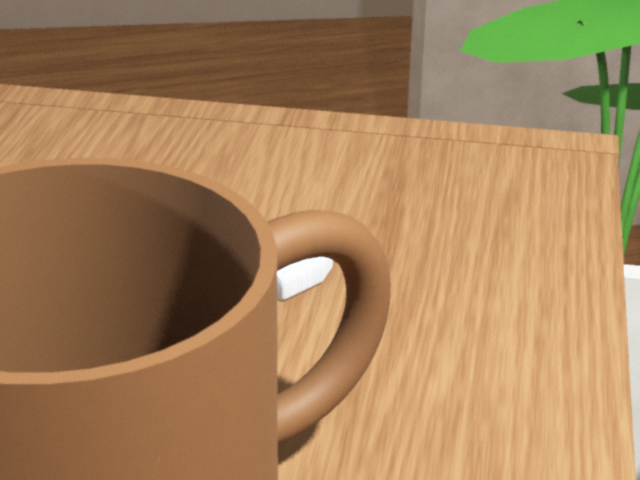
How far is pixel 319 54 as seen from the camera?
344.2cm

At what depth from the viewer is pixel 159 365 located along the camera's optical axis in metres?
0.216

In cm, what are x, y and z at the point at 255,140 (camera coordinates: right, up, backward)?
(-2.2, 3.3, -45.4)

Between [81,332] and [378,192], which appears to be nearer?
[81,332]

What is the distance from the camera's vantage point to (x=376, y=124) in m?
0.464

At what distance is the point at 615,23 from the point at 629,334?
6.43 inches

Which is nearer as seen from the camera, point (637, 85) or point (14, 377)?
point (14, 377)

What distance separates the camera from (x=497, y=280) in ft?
1.249

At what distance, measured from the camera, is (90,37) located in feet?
11.539

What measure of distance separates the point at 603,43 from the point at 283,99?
8.764ft

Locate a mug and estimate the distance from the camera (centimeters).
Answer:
(152, 290), 28.7 centimeters

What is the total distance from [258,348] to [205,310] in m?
0.048

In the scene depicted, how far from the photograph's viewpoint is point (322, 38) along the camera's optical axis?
3.534 metres

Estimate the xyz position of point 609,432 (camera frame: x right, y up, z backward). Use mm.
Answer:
(69, -46, -323)

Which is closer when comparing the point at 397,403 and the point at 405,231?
the point at 397,403

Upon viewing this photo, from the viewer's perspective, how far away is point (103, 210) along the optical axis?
279 mm

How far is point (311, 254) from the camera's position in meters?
0.274

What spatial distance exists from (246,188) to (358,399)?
0.112m
